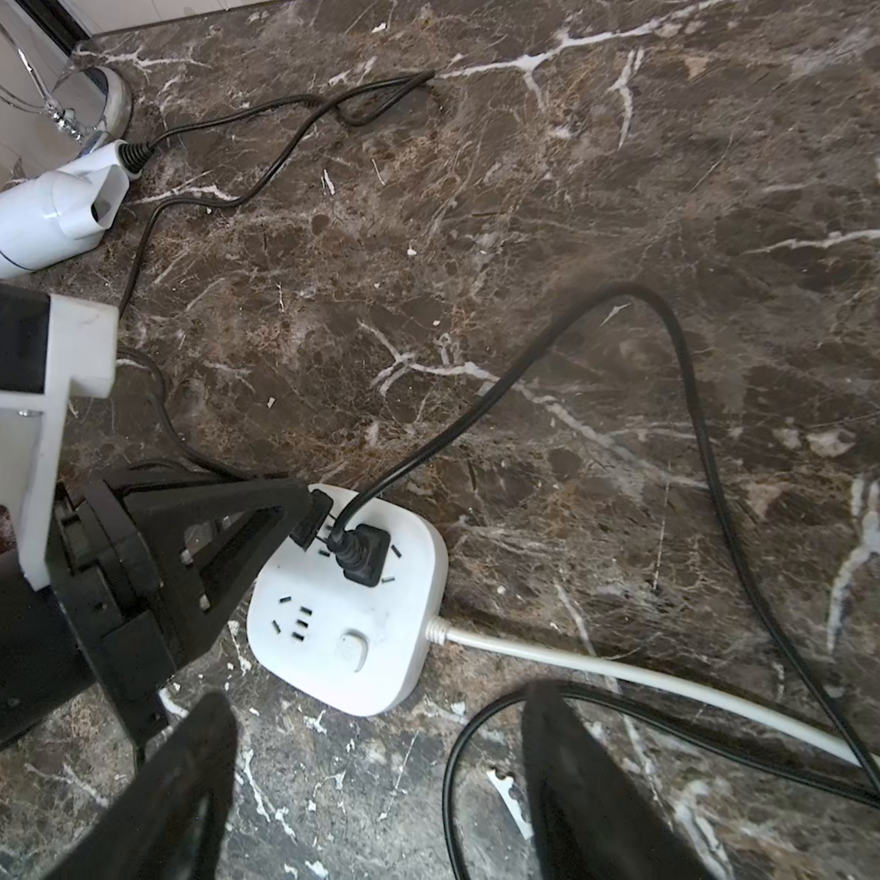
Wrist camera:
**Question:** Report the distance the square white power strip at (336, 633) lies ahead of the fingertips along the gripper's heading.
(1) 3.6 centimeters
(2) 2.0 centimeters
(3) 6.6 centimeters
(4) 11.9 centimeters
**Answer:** (4)

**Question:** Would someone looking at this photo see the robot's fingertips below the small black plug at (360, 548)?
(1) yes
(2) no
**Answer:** (1)

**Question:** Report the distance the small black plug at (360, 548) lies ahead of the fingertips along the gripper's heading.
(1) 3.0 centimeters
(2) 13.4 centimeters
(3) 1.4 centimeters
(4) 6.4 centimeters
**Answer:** (2)

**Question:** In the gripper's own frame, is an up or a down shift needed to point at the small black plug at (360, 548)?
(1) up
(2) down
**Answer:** (2)

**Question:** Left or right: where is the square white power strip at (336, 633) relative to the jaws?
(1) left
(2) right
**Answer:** (1)

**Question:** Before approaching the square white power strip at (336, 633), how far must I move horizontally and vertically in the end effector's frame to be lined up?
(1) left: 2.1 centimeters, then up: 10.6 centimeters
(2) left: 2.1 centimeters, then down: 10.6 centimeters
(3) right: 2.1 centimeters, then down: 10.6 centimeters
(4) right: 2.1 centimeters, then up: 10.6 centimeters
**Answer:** (2)

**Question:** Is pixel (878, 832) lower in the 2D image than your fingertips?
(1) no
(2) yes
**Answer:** (2)

